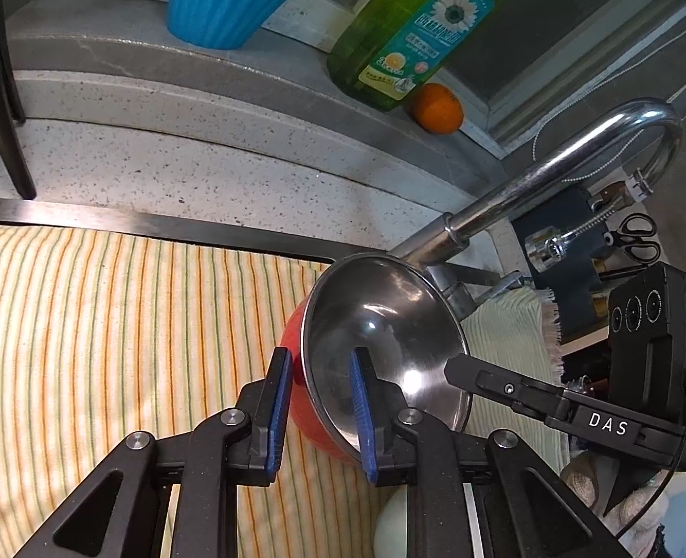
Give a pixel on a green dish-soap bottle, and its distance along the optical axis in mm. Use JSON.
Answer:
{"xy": [420, 20], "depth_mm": 199}

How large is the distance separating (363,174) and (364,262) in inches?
8.92

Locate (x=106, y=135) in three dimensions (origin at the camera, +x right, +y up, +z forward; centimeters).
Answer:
(-20.3, 12.5, 19.5)

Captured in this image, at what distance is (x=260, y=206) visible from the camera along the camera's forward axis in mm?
266

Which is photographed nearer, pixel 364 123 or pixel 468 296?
pixel 468 296

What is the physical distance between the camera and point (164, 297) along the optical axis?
158 millimetres

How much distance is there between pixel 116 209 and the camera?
0.182 meters

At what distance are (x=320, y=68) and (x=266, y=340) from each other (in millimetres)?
273

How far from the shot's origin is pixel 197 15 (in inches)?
6.26

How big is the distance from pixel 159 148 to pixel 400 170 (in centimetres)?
27.0

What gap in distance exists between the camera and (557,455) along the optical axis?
35.9cm

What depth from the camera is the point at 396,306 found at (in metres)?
0.180

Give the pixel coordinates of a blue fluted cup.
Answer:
[225, 2]

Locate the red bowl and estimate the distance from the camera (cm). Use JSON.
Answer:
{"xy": [312, 396], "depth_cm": 10.9}

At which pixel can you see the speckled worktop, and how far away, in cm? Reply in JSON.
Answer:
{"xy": [174, 159], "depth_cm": 23.0}

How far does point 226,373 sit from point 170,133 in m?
0.218

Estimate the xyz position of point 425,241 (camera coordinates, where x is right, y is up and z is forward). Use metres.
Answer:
(0.068, 0.030, 0.254)

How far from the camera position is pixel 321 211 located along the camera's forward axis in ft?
1.012

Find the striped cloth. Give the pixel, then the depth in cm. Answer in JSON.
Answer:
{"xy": [71, 345], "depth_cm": 11.4}

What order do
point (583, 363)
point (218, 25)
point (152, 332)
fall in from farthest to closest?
point (583, 363)
point (218, 25)
point (152, 332)

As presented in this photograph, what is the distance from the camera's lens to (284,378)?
0.325 feet

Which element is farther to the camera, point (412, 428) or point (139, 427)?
point (139, 427)

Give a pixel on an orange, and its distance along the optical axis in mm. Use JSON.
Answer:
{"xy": [438, 108], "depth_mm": 321}
